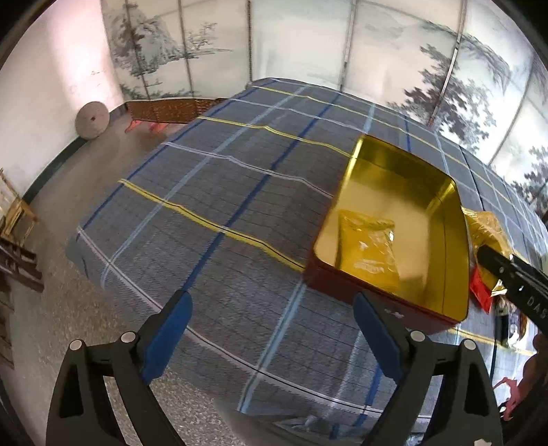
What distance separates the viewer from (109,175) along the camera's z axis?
1279 millimetres

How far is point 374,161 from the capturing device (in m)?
0.307

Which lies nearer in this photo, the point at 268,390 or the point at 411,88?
the point at 268,390

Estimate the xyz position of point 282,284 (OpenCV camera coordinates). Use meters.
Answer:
(0.009, 0.058, 0.196)

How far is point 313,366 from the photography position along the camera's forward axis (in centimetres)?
14.7

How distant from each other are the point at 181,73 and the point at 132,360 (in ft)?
5.337

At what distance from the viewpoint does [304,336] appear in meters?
0.166

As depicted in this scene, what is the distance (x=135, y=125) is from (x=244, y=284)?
7.648 ft

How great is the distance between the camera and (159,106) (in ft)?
4.588

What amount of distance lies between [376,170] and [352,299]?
0.224 m

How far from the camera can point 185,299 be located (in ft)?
0.309

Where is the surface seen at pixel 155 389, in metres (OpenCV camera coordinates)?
(-0.463, 0.639, 0.535)

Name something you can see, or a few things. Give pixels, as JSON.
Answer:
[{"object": "speckled floor", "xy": [49, 309]}, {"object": "pink wall", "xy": [49, 84]}, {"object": "round millstone", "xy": [91, 121]}]

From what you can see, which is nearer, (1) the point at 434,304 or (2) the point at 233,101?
(1) the point at 434,304

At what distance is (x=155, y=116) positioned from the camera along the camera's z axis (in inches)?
59.17

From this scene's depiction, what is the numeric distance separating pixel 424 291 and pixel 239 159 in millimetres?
309

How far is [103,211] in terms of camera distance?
24.5 cm

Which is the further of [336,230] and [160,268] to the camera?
[336,230]
